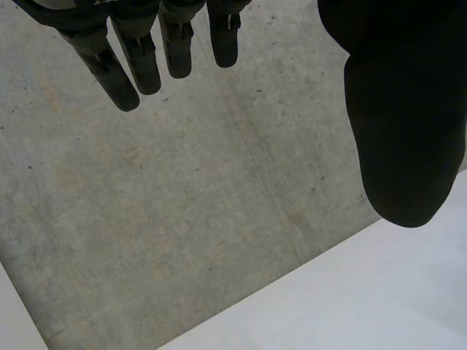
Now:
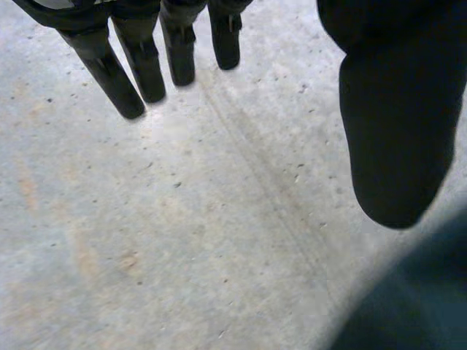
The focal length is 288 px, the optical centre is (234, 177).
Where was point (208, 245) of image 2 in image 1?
[186, 145]
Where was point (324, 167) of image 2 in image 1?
[276, 93]
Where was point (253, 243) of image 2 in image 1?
[218, 146]
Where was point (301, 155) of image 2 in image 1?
[260, 82]
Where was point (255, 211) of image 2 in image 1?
[221, 123]
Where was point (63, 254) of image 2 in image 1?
[85, 145]
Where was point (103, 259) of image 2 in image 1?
[115, 151]
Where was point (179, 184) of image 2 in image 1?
[167, 98]
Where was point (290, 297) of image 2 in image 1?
[238, 182]
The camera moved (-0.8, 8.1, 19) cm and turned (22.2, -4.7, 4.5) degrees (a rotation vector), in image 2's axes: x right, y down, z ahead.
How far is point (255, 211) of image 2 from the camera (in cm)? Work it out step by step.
In image 1: (221, 123)
Lens distortion: small
Corrected for the turn = (221, 123) rotated by (-22.2, 4.7, -4.5) degrees = (245, 236)
Parallax in y = 236 - 211 = 25 px
Pixels from centre = 236 - 177 = 59 px
Depth = (focal length * move down - pixels from centre * move ahead) / parallax = (288 * 8.1 - 59 * 19) / 25 = (2332.8 - 1121) / 25 = 1211.8 / 25 = 48.5 cm
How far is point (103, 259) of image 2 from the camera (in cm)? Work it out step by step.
In image 1: (115, 151)
Lens distortion: small
Corrected for the turn = (115, 151) rotated by (-22.2, 4.7, -4.5) degrees = (140, 273)
Parallax in x = 140 - 103 = 37 px
Pixels from centre = 140 - 234 = -94 px
Depth = (focal length * move right - pixels from centre * move ahead) / parallax = (288 * (-0.8) - (-94) * 19) / 37 = (-230.4 - (-1786)) / 37 = 1555.6 / 37 = 42.0 cm
